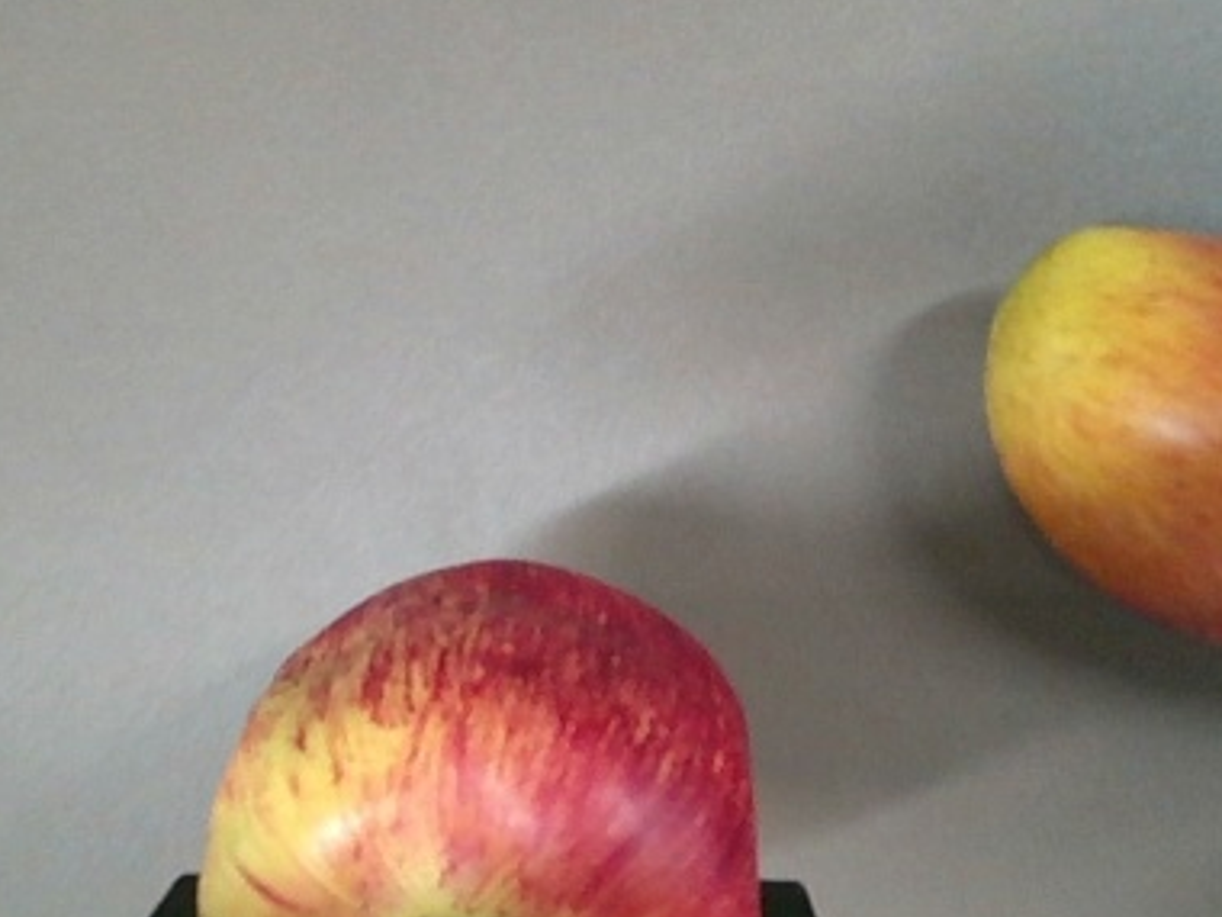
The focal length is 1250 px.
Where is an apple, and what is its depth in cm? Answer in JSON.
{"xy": [480, 886], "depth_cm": 13.0}
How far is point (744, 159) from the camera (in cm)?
23.2
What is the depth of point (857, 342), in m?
0.231
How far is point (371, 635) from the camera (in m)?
0.146
